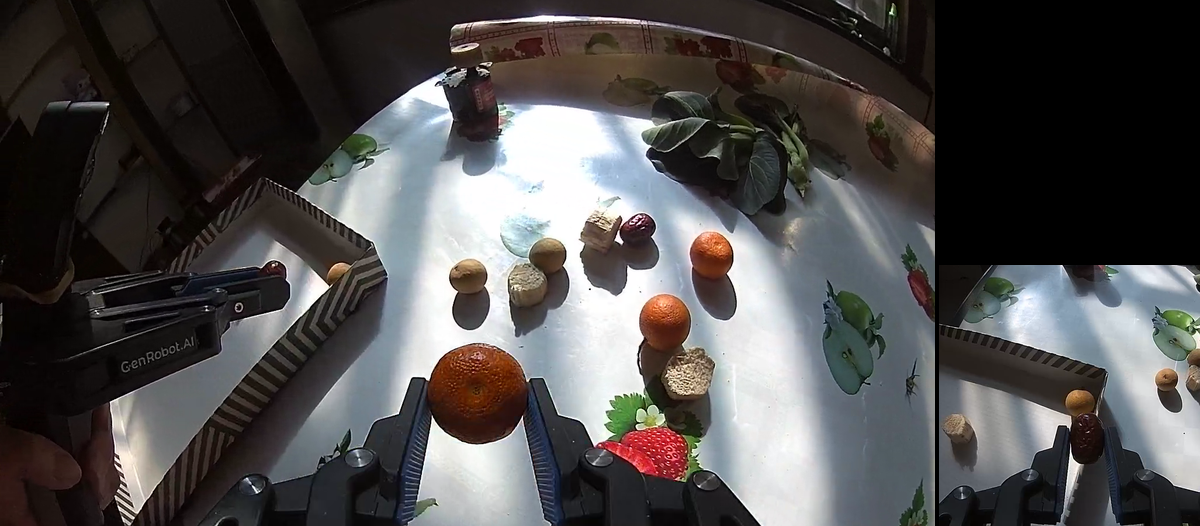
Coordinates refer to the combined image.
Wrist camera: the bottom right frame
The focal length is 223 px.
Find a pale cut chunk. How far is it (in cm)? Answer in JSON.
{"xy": [958, 429], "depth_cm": 17.6}
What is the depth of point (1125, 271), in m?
0.338
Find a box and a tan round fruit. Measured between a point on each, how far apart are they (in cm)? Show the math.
Box: at (1016, 349), depth ≈ 21.3 cm
Tan round fruit: at (1080, 402), depth ≈ 19.7 cm
Difference across the image ≈ 8.2 cm
Depth difference = 21.3 − 19.7 = 1.6 cm
Total distance = √(difference across the image² + depth difference²) = √(8.2² + 1.6²) = 8.4 cm
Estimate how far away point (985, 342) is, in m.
0.217
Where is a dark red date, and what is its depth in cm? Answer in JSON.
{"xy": [1087, 438], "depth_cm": 11.4}
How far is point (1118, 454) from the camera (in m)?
0.094
